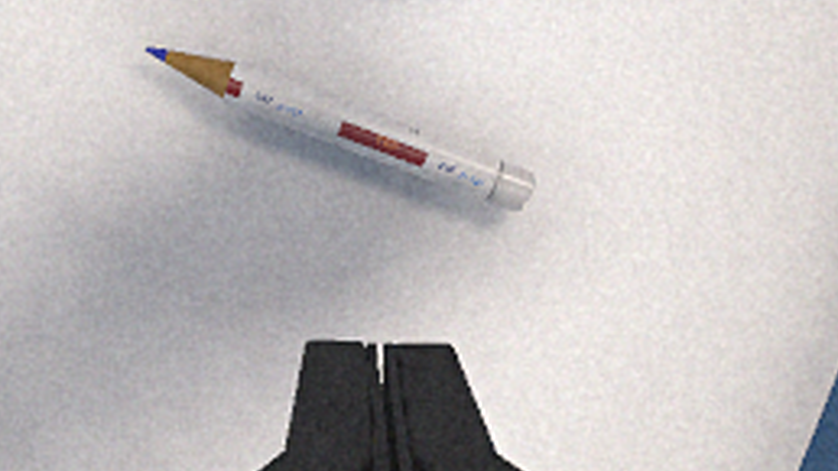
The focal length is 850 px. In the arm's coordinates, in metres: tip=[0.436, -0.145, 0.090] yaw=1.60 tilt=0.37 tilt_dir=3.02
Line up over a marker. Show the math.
Marker: at (355, 128)
Spot straight below the gripper: (319, 288)
Gap right in the picture ≈ 0.007 m
Gap up in the picture ≈ 0.044 m
Picture right, in the arm's axes = (cos(yaw), sin(yaw)) = (cos(1.60), sin(1.60)) = (-0.029, 1.000)
Picture up, in the arm's axes = (-sin(yaw), cos(yaw)) = (-1.000, -0.029)
Move = gap right × picture right + gap up × picture up = 0.007 × (-0.029, 1.000) + 0.044 × (-1.000, -0.029) = (-0.044, 0.006) m
Goal = tip + move = (0.436, -0.145) + (-0.044, 0.006) = (0.392, -0.139) m
Length of the move = √((-0.044)² + 0.006²) = 0.044 m
Lined up before moving (within 0.02 m)? 0.044 ≥ 0.02, so no
